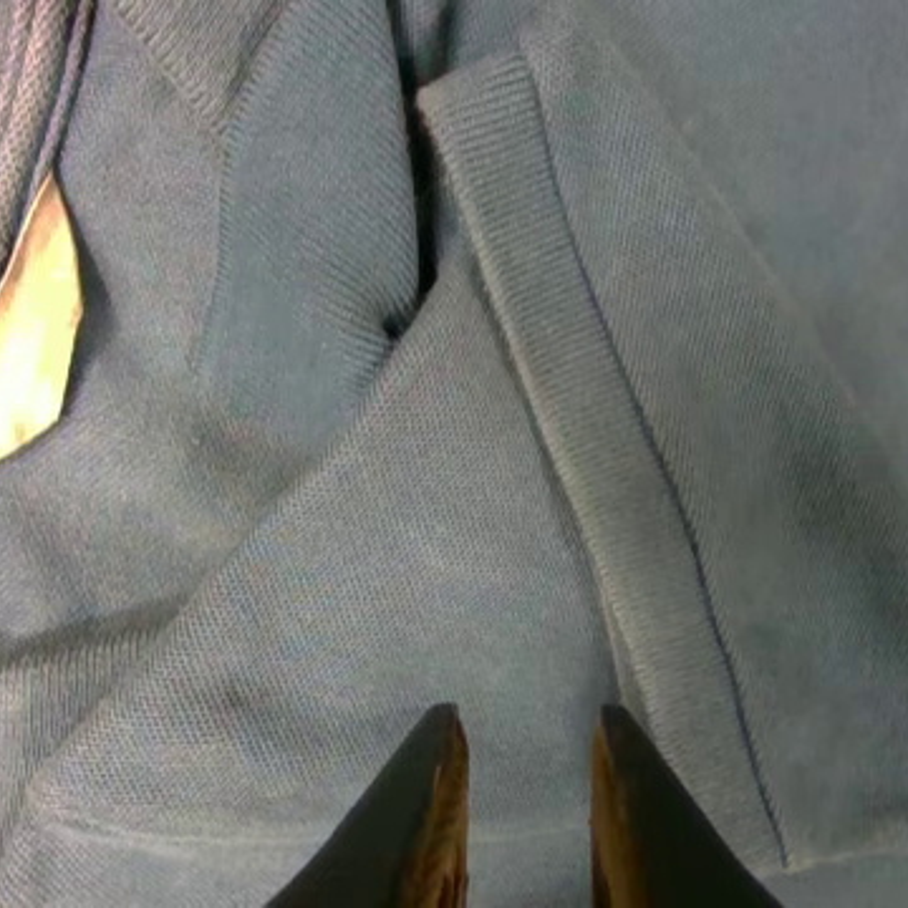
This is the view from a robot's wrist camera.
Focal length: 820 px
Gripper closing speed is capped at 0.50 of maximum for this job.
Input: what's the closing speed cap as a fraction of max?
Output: The closing speed is capped at 0.50 of maximum.
Input: How far is the spot at (18, 329) in front of your fingers, counting only the gripper's forward direction? (in inches)
Output: 2.3
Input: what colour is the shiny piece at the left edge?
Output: It's a yellowish gold.
Input: How much more forward travel do the fingers need to be level with the spot at (586, 430)? (in inches)
Output: 2.6
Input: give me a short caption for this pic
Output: Rumpled grey knit fabric, close up
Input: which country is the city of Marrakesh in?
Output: Marrakesh is in Morocco.
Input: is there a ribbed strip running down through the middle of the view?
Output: Yes, there is.
